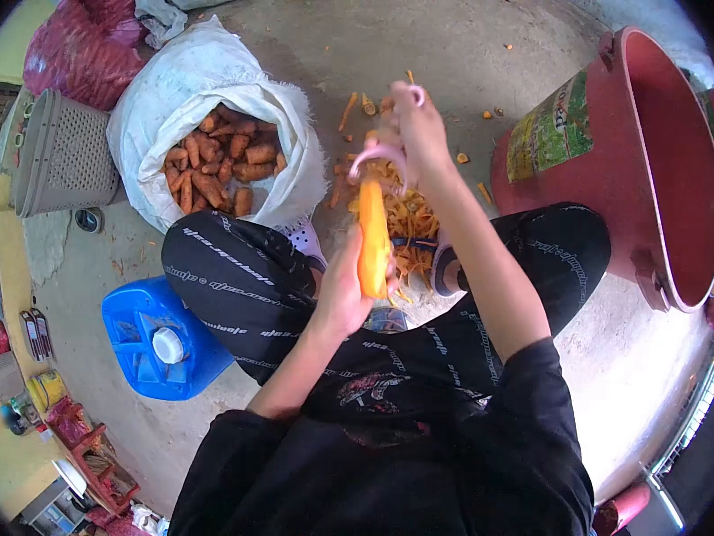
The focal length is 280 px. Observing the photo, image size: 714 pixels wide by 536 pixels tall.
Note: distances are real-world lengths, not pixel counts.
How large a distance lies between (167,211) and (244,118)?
1.026 ft

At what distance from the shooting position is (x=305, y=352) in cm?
29.9

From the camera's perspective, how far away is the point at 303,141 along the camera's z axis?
553mm

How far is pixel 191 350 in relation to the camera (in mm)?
448

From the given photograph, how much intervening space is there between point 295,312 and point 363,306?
0.099 m

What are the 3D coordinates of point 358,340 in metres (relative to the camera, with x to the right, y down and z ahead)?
(0.003, 0.103, 0.384)

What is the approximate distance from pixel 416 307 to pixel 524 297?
484 millimetres

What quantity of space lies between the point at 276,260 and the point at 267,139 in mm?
430

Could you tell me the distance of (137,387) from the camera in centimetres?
44.9

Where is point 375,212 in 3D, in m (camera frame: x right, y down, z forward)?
(0.020, -0.059, 0.290)

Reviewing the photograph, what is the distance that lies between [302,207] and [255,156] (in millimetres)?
191

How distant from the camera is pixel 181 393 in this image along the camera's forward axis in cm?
43.2

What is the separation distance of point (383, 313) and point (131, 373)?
66.7 cm

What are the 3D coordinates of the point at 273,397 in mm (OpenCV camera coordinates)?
(-100, 158, 297)

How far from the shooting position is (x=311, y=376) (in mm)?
318

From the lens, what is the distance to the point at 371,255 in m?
0.289

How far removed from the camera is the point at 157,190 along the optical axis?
540 mm

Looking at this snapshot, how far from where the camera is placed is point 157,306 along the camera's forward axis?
1.356 ft
